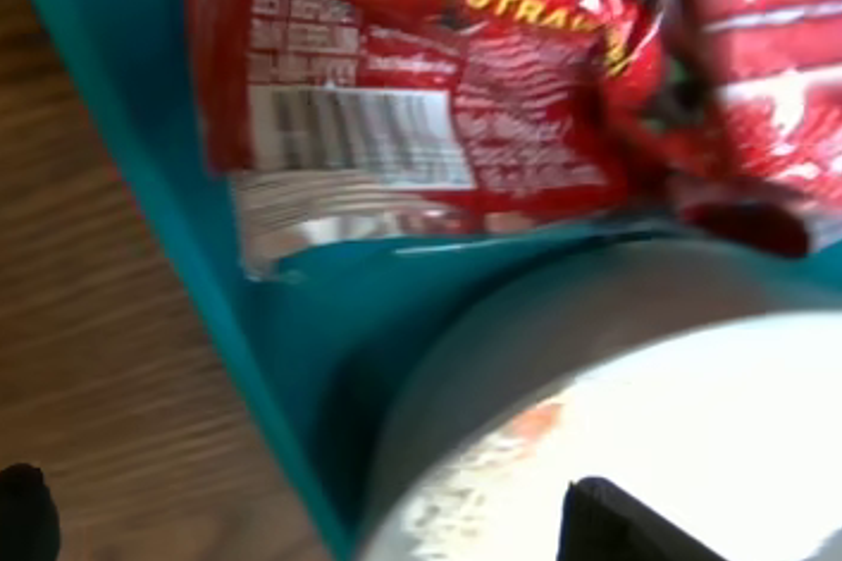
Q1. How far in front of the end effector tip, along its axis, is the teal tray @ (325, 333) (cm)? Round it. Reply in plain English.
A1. 5cm from the fingertips.

